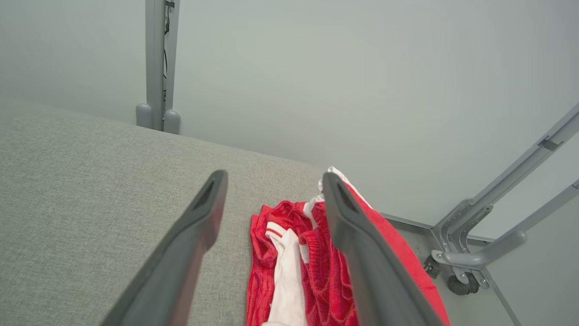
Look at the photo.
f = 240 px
**How far is the spot at pixel (313, 158) from where the picture was taken?**
28.1 inches

**Quick one: depth of the spot at pixel (345, 311)?**
6.7 inches

**Say the depth of the caster at (455, 283).**
29.0 inches

**What's nearer the camera in this picture, the spot at pixel (99, 174) or the spot at pixel (16, 89)?**
the spot at pixel (99, 174)

**How far would I have to move to get from the caster at (455, 283) to the spot at pixel (315, 36) in a straight line?**
31.7 inches

**Figure out whether the spot at pixel (315, 36) or the spot at pixel (442, 123) is nearer the camera.**
the spot at pixel (315, 36)

**Taking 50 inches as the threshold, is the spot at pixel (329, 89) beyond it from the camera?**
no

**Distance from the spot at pixel (329, 89) to the spot at pixel (99, 174)?**
19.3 inches

